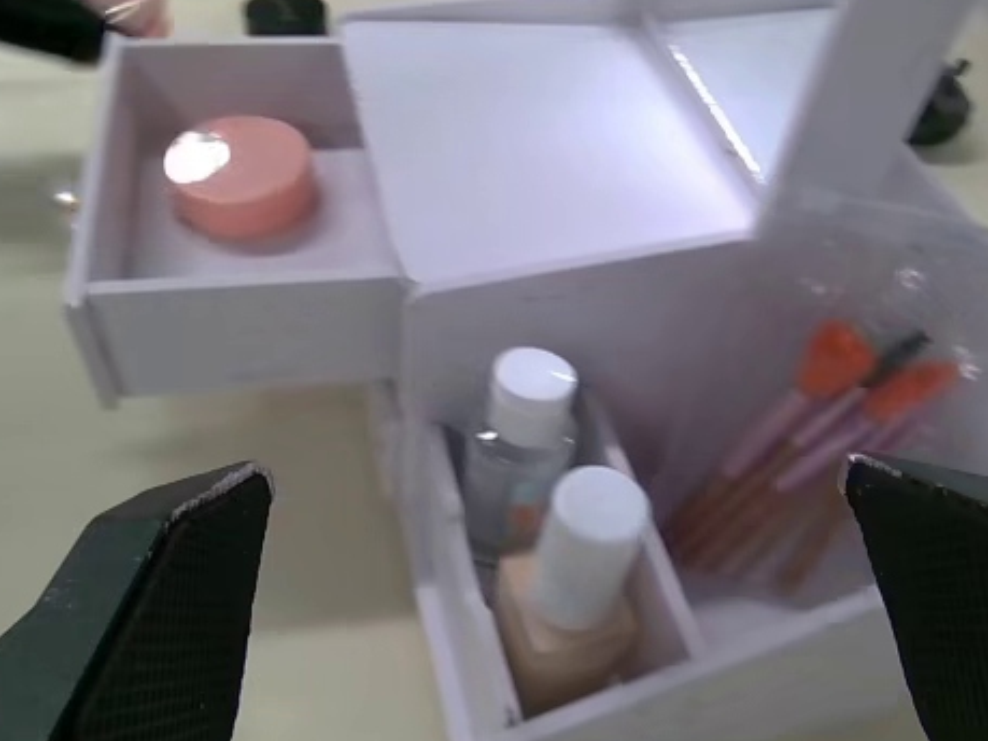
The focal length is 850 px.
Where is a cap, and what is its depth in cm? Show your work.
Position in the image: (597, 522)
Opposite edges: (542, 533), (631, 564)
Span in pixels = sqrt((631 - 542)^2 + (564 - 533)^2) = 94 px
Physical span: about 2.4 cm
Distance = focal length * physical span / span in pixels = 850 * 2.4 / 94 = 21.7 cm
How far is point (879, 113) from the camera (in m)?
0.226
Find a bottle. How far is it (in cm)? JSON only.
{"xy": [562, 610], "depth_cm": 22.3}
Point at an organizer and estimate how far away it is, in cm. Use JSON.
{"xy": [593, 173], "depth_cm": 28.5}
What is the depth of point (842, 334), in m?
0.272
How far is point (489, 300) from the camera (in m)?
0.248
